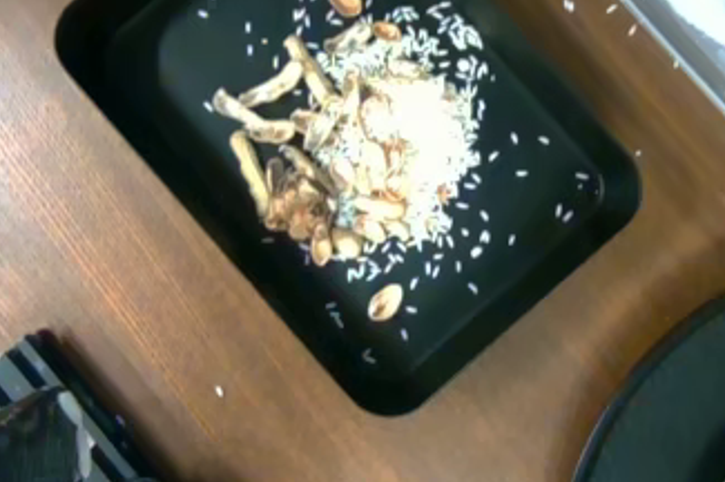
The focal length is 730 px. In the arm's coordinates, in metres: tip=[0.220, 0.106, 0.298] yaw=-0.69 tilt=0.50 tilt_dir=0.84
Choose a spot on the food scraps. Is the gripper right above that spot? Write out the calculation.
Food scraps: pixel (360, 143)
Where the gripper would land: (422, 252)
Gap right in the image ≈ -0.035 m
Gap up in the image ≈ 0.060 m
Image right, in the arm's axes = (cos(yaw), sin(yaw)) = (cos(-0.69), sin(-0.69)) = (0.771, -0.637)
Image up, in the arm's axes = (-sin(yaw), cos(yaw)) = (0.637, 0.771)
Move = gap right · image right + gap up · image up = -0.035 · (0.771, -0.637) + 0.060 · (0.637, 0.771) = (0.011, 0.069) m
Target = tip + move = (0.220, 0.106) + (0.011, 0.069) = (0.231, 0.175) m
Length of the move = √(0.011² + 0.069²) = 0.070 m
Lined up (within 0.02 m)? 0.070 ≥ 0.02, so no
